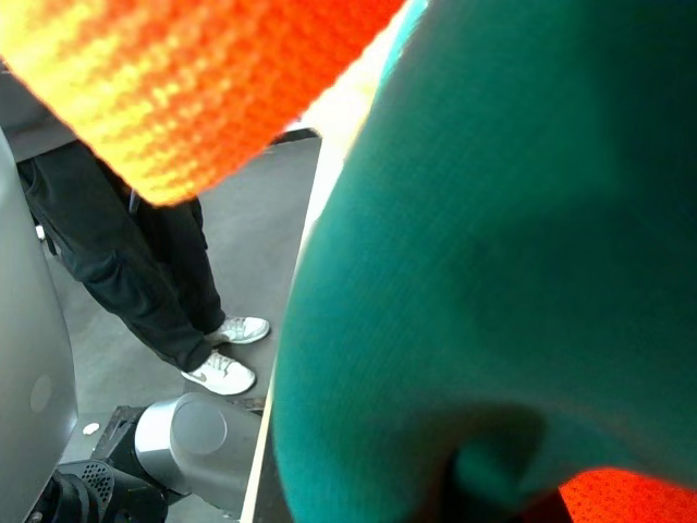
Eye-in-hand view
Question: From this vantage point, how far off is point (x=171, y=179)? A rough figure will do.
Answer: About 8 cm

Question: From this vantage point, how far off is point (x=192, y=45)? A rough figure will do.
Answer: About 6 cm

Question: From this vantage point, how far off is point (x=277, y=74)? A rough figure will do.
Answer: About 7 cm

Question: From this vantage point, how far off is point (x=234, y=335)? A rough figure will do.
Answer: About 122 cm

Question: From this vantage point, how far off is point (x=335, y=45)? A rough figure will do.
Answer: About 7 cm

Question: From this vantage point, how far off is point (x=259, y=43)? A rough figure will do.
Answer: About 7 cm

